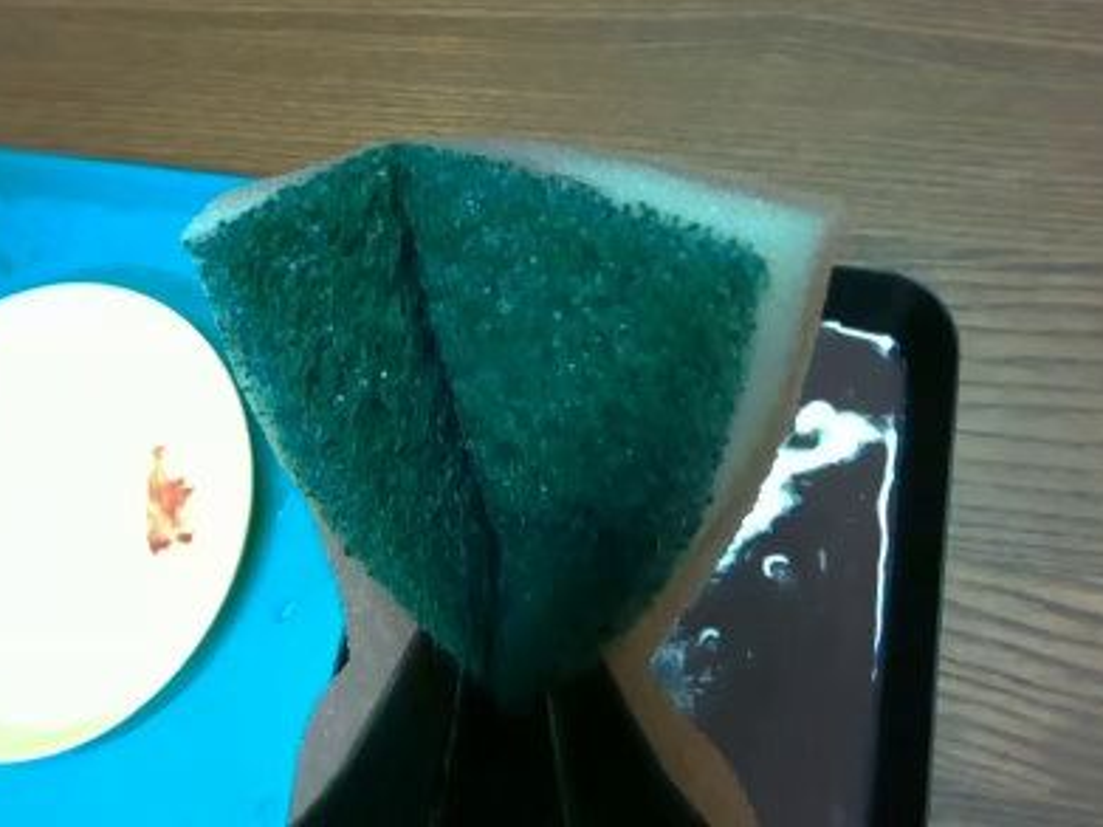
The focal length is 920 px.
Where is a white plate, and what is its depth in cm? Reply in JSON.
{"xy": [21, 619], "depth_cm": 36.7}
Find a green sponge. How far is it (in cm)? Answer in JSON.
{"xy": [486, 320], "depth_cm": 8.3}
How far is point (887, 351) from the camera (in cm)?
33.8
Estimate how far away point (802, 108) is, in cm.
38.4
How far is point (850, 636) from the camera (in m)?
0.312
